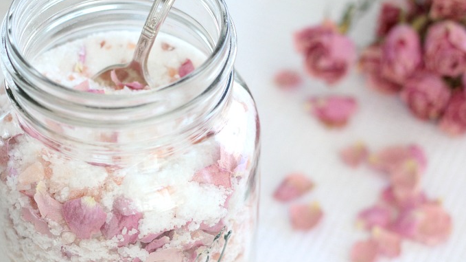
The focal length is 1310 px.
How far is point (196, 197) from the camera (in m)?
0.42
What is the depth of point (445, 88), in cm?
57.4
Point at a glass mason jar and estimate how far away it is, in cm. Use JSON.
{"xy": [123, 192], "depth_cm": 41.7}
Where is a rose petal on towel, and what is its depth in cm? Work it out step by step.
Pixel: (397, 157)
Edges: (368, 160), (425, 153)
Size in the image = sqrt((425 - 368)^2 + (160 - 153)^2) = 57 px
Real size: about 2.5 cm
Depth = focal length * real size / size in the image = 1310 * 2.5 / 57 = 57.5 cm
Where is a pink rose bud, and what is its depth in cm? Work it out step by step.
Pixel: (325, 51)
Edges: (305, 27), (345, 74)
Size in the image = sqrt((345 - 305)^2 + (74 - 27)^2) = 62 px
Real size: about 2.7 cm
Depth = focal length * real size / size in the image = 1310 * 2.7 / 62 = 57.0 cm
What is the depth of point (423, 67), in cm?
57.6
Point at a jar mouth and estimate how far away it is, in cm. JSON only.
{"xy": [79, 13], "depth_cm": 46.1}
